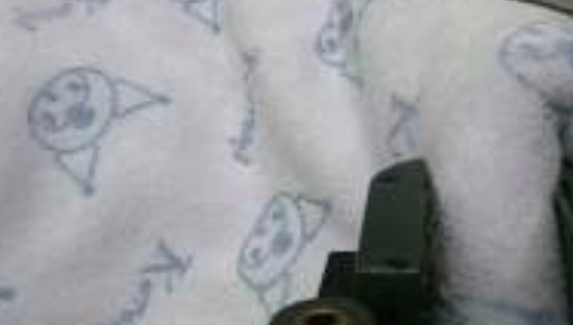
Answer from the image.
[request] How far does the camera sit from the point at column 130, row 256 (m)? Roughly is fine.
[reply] 0.13 metres
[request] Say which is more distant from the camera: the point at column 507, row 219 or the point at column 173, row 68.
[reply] The point at column 173, row 68
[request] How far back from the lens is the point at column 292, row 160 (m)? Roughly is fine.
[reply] 0.13 metres
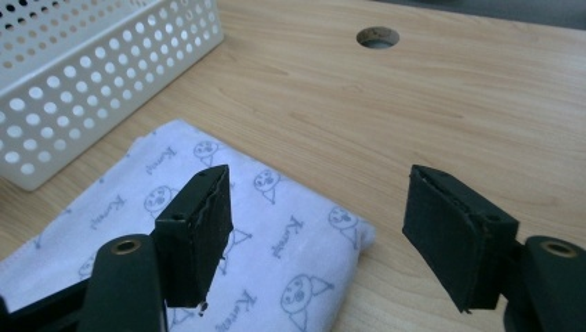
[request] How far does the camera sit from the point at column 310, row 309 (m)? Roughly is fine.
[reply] 0.15 metres
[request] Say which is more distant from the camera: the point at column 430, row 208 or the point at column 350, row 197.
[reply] The point at column 350, row 197
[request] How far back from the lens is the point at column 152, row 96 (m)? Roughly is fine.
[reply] 0.32 metres
